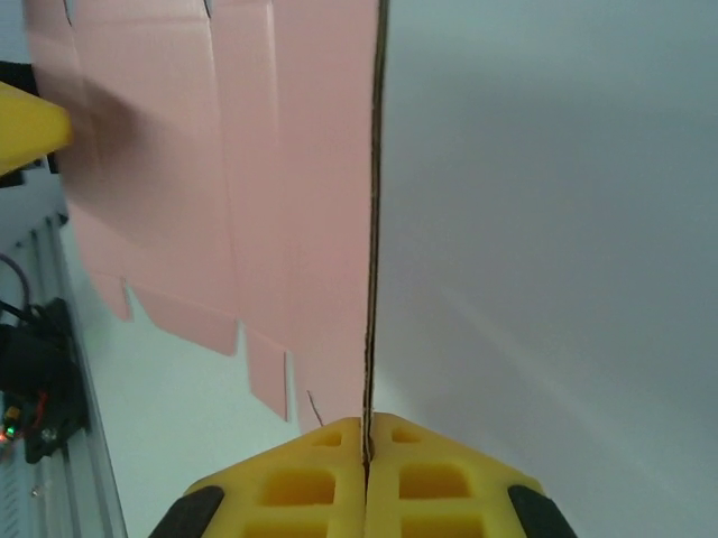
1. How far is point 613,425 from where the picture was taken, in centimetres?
Estimated at 24.0 centimetres.
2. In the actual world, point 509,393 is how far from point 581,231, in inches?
It comes to 4.9 inches.
